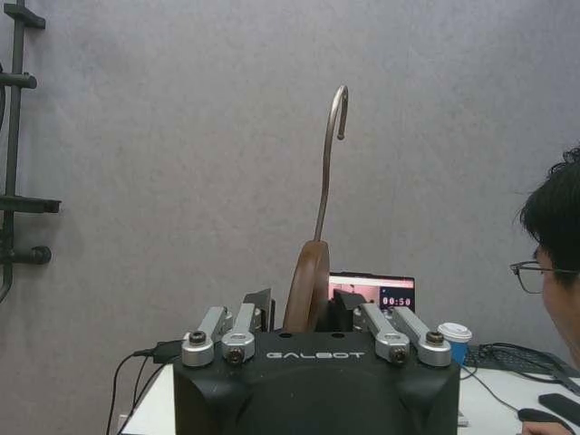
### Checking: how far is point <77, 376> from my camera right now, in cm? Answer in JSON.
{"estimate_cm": 114.9}

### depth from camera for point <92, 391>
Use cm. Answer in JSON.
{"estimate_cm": 115.3}

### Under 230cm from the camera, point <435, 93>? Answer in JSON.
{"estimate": true}

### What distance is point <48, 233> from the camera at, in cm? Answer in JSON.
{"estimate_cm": 112.4}

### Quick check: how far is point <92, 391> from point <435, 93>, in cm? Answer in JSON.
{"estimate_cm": 147.3}

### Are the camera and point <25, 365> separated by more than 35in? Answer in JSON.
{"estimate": true}

